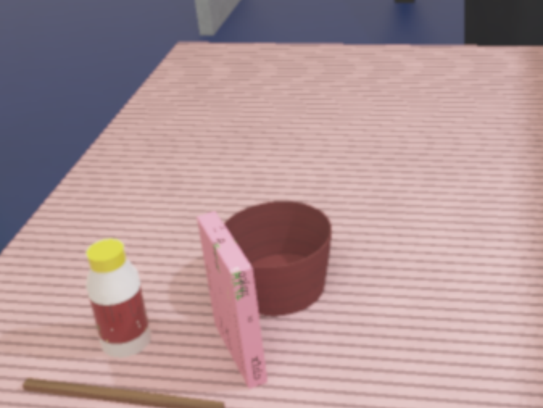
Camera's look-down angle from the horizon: 33°
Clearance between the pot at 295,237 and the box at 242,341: 0.7 centimetres
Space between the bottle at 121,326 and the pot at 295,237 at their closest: 7.3 centimetres
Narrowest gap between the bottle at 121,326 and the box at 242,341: 5.6 centimetres
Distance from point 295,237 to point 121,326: 18.9 centimetres
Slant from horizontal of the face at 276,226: 80°
